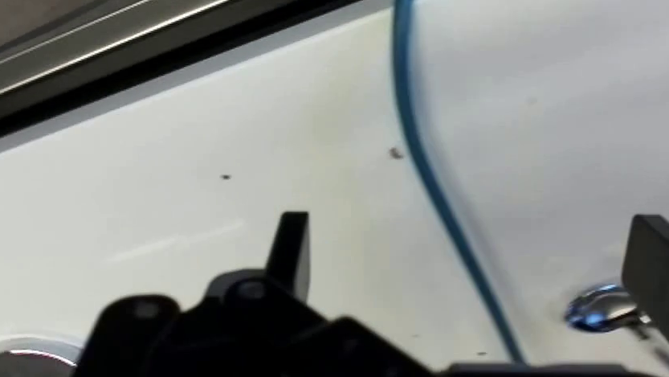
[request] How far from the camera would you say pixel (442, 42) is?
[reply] 0.294 m.
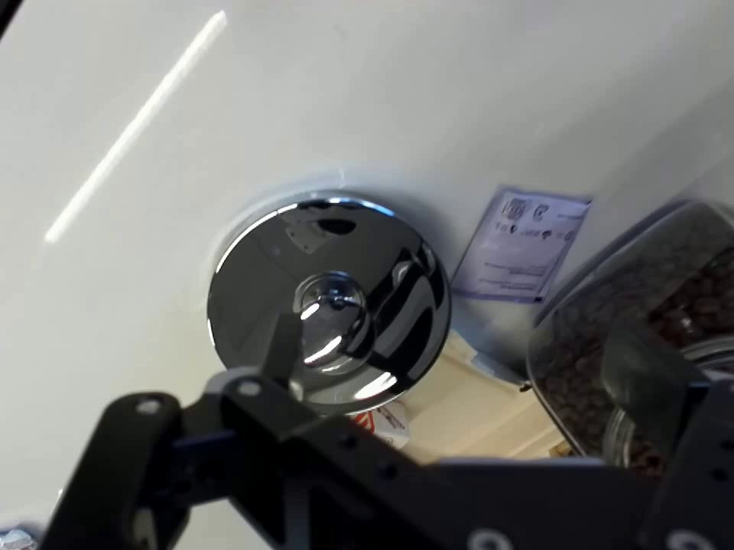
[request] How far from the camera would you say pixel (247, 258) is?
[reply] 0.286 m.
